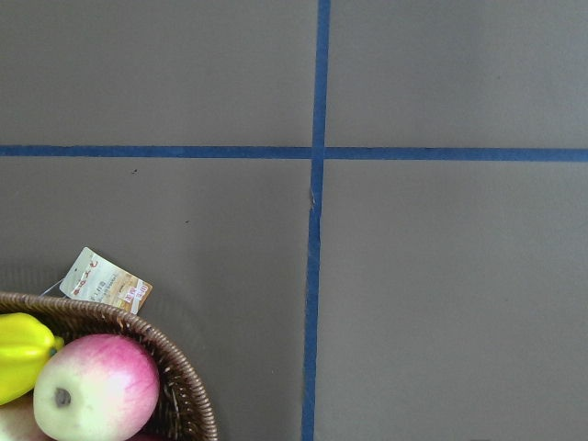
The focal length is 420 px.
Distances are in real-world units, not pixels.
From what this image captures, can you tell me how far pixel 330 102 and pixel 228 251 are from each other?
14.8 centimetres

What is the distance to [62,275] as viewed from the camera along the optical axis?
378 millimetres

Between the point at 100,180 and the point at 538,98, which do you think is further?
the point at 100,180

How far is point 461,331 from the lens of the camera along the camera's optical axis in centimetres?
32.7

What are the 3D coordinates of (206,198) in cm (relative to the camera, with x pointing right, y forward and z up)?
(-7.5, 35.9, 1.7)

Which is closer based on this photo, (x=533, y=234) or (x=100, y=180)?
(x=533, y=234)

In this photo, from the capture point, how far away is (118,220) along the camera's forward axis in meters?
0.37

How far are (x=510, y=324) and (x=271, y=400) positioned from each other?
0.20 metres

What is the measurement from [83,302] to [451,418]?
29.8 cm

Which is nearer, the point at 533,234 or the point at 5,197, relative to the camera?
the point at 533,234

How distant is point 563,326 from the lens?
31.6 cm

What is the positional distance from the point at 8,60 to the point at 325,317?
0.37 metres

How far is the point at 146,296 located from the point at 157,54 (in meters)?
0.21

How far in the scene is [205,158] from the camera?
0.36m

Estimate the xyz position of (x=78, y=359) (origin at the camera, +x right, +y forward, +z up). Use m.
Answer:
(-0.150, 0.294, -0.098)

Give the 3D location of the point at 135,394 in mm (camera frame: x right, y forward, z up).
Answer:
(-113, 300, -124)

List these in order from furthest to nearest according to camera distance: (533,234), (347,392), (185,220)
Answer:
(185,220)
(347,392)
(533,234)

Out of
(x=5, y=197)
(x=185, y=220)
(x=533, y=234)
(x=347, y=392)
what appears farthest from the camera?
(x=5, y=197)

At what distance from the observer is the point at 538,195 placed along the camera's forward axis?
1.046 ft

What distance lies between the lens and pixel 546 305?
1.042 feet

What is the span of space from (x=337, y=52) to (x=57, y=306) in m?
0.30

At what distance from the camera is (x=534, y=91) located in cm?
32.0

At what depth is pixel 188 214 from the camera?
0.36 meters
